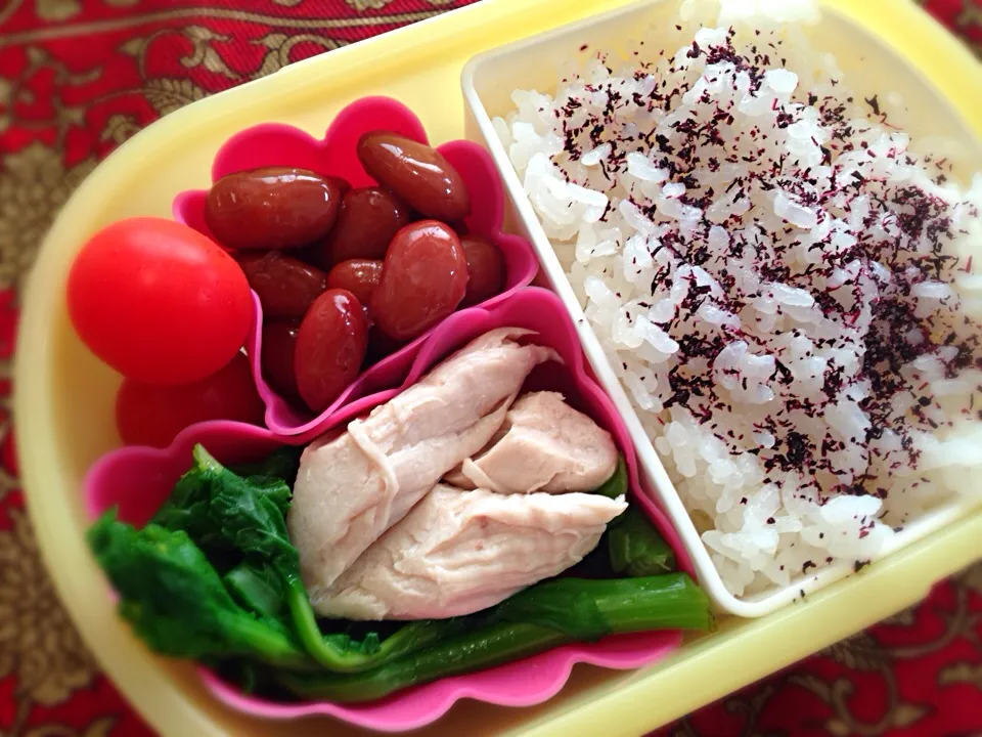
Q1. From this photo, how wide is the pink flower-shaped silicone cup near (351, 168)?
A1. 2.0 inches

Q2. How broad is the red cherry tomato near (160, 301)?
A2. 1.1 inches

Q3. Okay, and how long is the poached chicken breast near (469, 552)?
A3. 1.8 inches

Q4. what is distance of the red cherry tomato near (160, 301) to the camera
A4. 6.5 inches

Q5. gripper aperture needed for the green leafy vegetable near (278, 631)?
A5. 1.4 inches

